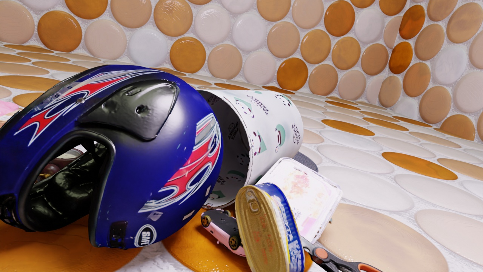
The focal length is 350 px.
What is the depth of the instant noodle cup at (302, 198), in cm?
62.2
